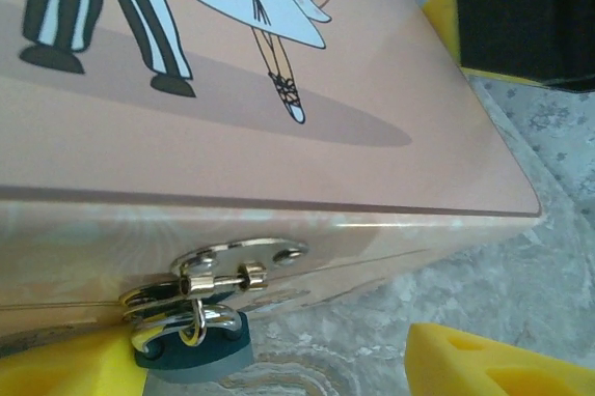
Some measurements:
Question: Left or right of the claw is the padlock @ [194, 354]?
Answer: With the gripper as reference, the padlock @ [194, 354] sits to the left.

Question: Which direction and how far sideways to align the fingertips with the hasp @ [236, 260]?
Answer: The side offset from the fingertips to the hasp @ [236, 260] works out to 0.7 cm left.

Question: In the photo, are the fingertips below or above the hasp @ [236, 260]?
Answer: In the photo, the fingertips are below the hasp @ [236, 260].

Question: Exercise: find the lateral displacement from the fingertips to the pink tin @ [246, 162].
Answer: Centering the tool tip on the pink tin @ [246, 162] calls for a sideways translation of 0.5 cm left.

